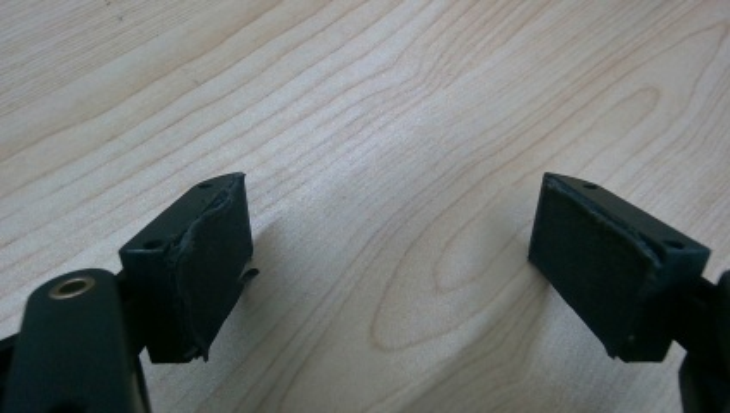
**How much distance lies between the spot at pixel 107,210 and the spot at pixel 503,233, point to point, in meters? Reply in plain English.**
The actual distance between the spot at pixel 107,210 and the spot at pixel 503,233 is close to 0.112 meters.

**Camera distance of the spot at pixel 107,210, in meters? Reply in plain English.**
The spot at pixel 107,210 lies at roughly 0.105 meters from the camera.

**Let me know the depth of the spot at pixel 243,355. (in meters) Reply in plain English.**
The spot at pixel 243,355 has a depth from the camera of 0.090 meters.

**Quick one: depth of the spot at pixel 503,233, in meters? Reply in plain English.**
From where the picture was taken, the spot at pixel 503,233 is about 0.103 meters away.

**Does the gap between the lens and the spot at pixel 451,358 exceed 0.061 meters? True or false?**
true

